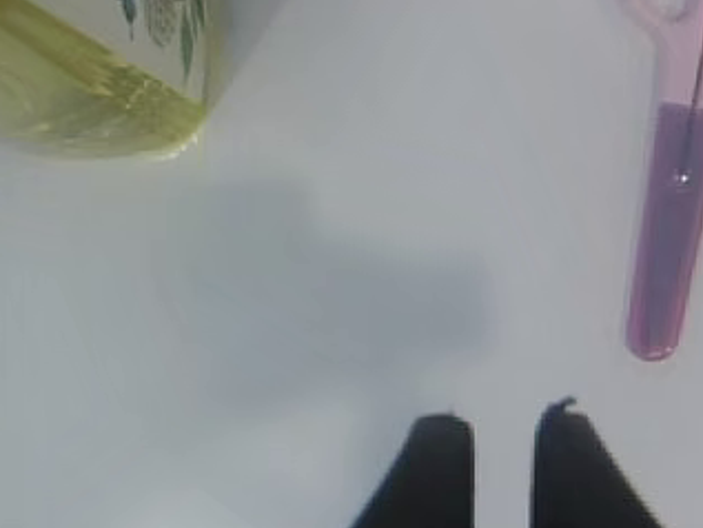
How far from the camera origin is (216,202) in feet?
1.006

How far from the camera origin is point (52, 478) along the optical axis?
0.309 m

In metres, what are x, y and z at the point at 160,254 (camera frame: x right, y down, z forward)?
(-0.052, -0.003, 0.308)

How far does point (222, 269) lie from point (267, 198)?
23 mm

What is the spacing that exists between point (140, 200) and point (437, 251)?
83 mm

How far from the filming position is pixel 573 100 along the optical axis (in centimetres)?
29.3

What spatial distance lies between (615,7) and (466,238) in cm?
7.6

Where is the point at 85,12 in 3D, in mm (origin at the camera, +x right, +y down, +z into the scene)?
(-52, -50, 223)

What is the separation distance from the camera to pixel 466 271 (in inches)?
11.59

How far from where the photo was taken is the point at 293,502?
0.298m

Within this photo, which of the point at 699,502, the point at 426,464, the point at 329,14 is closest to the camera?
the point at 426,464

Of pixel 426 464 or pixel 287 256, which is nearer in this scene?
pixel 426 464

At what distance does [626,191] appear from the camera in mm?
289

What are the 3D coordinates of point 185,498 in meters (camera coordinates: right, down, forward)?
(-0.043, 0.062, 0.303)

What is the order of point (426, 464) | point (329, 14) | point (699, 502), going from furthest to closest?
point (329, 14)
point (699, 502)
point (426, 464)

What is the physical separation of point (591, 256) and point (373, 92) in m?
0.075

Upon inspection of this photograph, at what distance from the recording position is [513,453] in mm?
290

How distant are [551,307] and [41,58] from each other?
0.143m

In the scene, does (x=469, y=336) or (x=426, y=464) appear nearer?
(x=426, y=464)

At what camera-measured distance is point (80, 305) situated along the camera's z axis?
0.311 metres

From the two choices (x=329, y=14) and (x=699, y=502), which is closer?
(x=699, y=502)

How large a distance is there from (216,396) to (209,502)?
2.8 cm

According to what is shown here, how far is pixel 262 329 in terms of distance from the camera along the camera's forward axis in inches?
11.90
